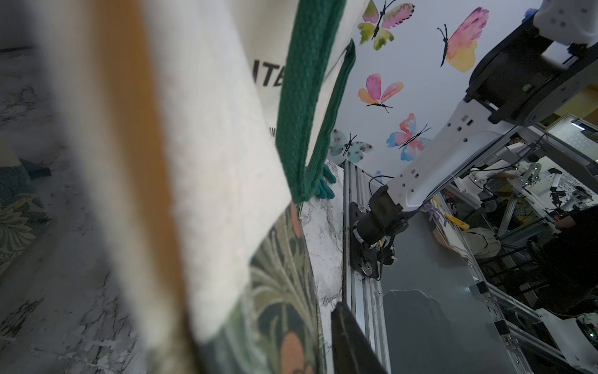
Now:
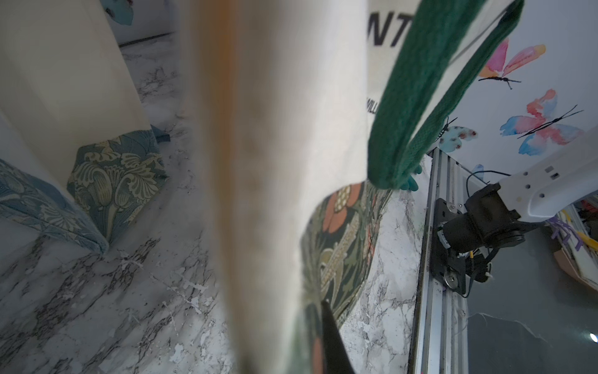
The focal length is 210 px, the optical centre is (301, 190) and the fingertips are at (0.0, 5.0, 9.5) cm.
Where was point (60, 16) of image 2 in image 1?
out of view
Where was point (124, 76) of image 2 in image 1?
out of view
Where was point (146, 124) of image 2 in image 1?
[13, 158]
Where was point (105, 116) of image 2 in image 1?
out of view
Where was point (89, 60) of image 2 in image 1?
out of view
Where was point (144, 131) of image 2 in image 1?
[9, 168]
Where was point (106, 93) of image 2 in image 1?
out of view
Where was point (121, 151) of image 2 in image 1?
out of view
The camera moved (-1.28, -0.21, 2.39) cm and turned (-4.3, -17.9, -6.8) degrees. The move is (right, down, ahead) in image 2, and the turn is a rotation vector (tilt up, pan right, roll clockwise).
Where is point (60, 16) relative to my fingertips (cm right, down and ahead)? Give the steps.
Same point in image 1: out of view, so can't triangulate
Estimated depth ≈ 13.8 cm
Right of the camera ≈ -15.8 cm
Down from the camera ≈ -10.7 cm
From the fingertips = (right, down, depth) - fingertips = (-15.8, -10.7, 13.8) - (0.0, 5.0, 9.5) = (-15.8, -15.7, 4.3) cm
Between the fingers? no
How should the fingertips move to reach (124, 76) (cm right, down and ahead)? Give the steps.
Same point in image 1: out of view, so can't triangulate
Estimated depth ≈ 18.9 cm
Right of the camera ≈ -16.0 cm
Down from the camera ≈ -9.6 cm
From the fingertips = (right, down, depth) - fingertips = (-16.0, -9.6, 18.9) - (0.0, 5.0, 9.5) = (-16.0, -14.6, 9.4) cm
Between the fingers? no
